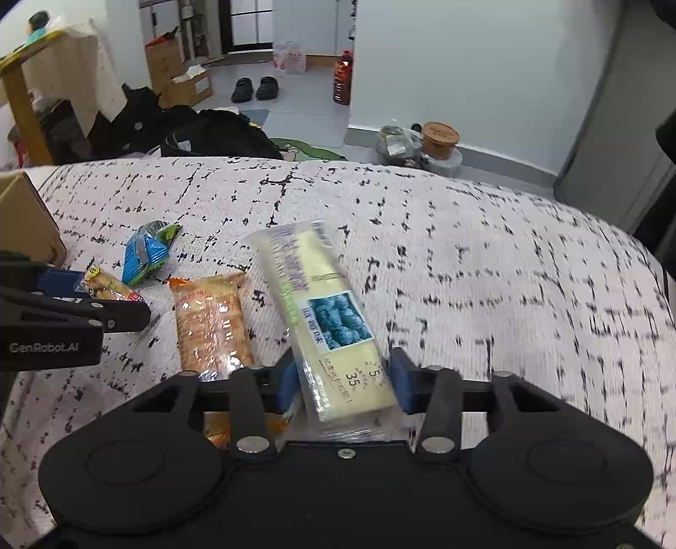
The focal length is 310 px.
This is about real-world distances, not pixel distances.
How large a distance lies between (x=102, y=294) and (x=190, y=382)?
13.7 centimetres

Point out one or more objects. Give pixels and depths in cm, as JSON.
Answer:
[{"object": "long pale pack", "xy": [325, 320], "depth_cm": 13.6}]

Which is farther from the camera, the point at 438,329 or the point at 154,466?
the point at 438,329

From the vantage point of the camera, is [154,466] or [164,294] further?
[164,294]

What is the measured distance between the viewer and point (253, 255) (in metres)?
0.214

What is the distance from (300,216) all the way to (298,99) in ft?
5.145

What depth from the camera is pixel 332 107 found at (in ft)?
4.676

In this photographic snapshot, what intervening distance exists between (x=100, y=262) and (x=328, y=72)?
82.60 inches

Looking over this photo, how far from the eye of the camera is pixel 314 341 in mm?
131

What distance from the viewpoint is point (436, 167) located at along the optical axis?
3.367ft

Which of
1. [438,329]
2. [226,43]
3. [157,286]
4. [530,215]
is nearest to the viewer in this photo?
[438,329]

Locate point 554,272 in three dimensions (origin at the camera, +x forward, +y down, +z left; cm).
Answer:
(19.0, -0.4, -14.9)

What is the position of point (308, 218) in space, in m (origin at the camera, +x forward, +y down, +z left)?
(0.229, -0.044, 0.028)

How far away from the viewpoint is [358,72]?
1.020 metres

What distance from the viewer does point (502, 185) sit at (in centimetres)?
111.3

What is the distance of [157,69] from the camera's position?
1.237 meters

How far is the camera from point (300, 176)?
0.257 meters

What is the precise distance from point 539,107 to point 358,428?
1.276m
